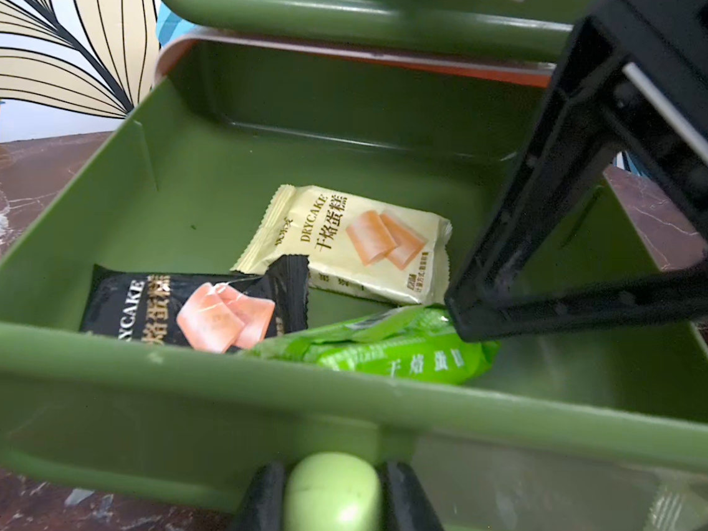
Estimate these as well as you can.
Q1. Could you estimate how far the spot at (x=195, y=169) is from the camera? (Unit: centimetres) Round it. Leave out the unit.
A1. 21

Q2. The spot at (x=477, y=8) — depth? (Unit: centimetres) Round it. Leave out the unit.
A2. 16

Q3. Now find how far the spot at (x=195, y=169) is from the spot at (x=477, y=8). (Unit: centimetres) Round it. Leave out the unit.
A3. 15

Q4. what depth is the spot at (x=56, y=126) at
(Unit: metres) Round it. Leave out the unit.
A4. 0.43

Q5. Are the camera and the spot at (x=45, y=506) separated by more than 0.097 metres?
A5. Yes

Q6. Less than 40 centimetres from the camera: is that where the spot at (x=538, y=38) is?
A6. Yes

